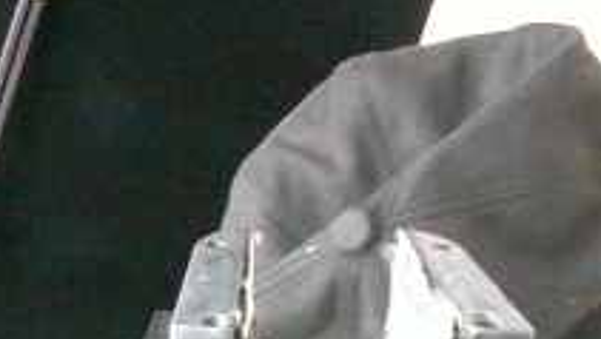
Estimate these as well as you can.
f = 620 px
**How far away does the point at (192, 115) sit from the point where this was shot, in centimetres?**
123.1 centimetres.

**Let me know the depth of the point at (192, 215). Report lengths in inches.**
49.4 inches.

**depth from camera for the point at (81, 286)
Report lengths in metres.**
1.191 metres.

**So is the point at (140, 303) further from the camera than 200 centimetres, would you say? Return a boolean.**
False

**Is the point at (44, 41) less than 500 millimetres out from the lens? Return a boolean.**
False

